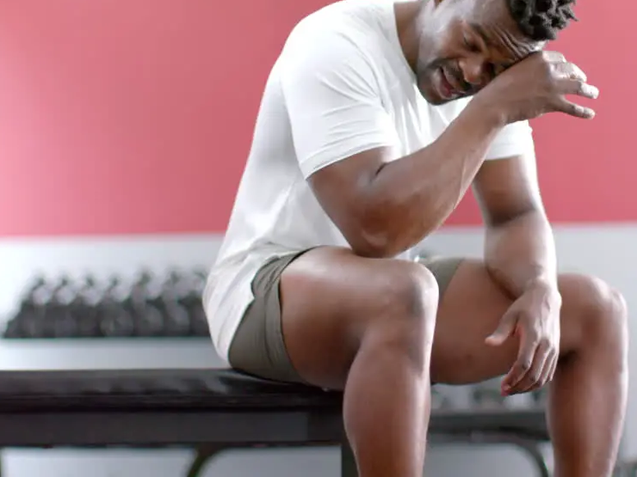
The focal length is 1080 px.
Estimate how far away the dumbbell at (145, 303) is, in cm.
339.3
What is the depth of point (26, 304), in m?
3.377
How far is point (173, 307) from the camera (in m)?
3.389
